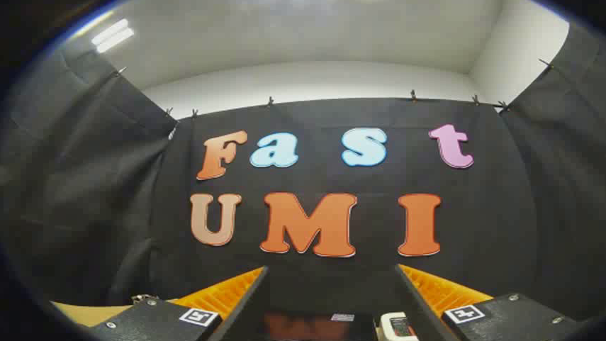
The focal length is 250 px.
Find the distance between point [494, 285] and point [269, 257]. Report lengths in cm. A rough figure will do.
84 centimeters
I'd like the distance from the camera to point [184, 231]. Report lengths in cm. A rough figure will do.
87 centimeters
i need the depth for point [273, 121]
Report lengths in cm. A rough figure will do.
91 centimeters
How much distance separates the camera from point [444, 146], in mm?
725 millimeters
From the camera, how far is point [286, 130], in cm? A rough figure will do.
89 centimeters
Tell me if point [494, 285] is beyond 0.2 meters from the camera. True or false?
True
